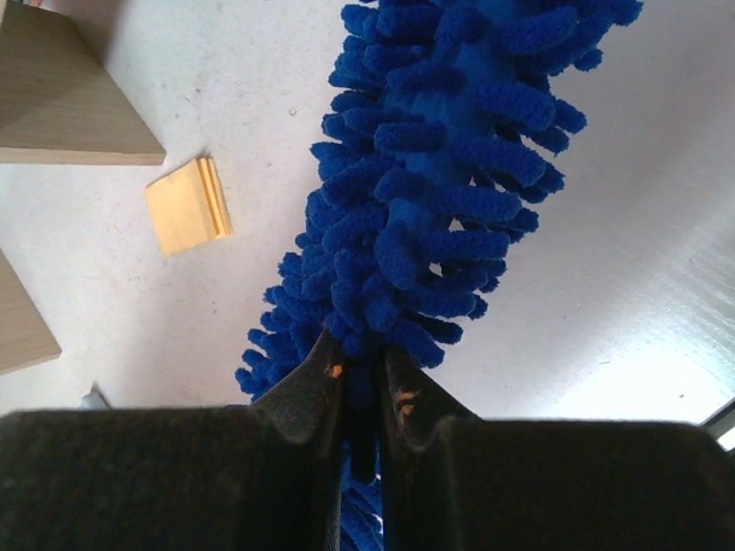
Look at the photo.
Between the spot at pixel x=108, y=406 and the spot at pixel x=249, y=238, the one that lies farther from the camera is the spot at pixel x=108, y=406.
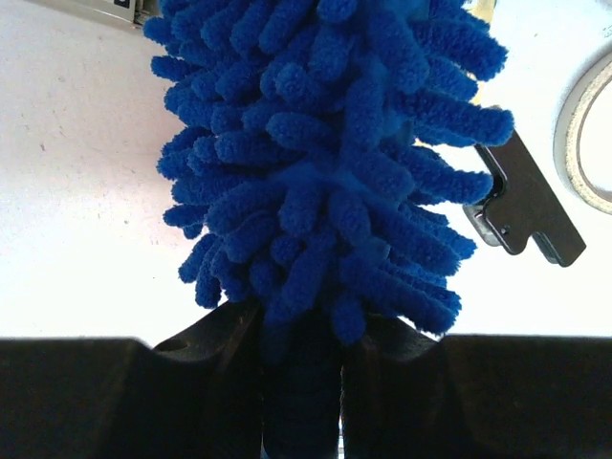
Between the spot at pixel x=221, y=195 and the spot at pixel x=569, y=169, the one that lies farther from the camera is the spot at pixel x=569, y=169.
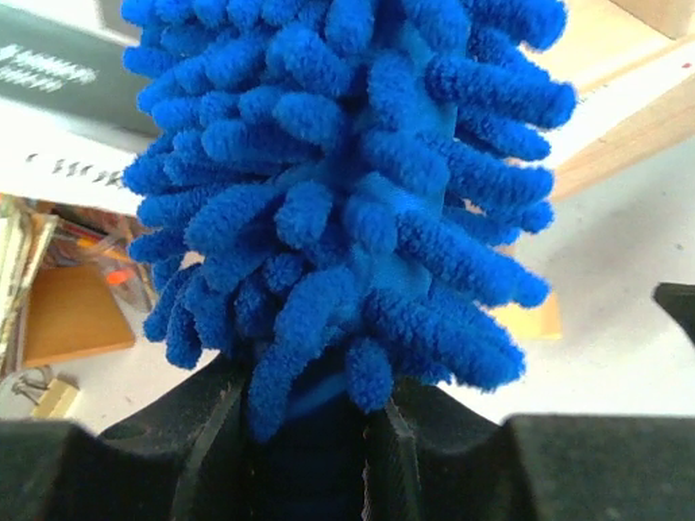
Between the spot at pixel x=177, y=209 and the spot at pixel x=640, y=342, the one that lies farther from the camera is the spot at pixel x=640, y=342.
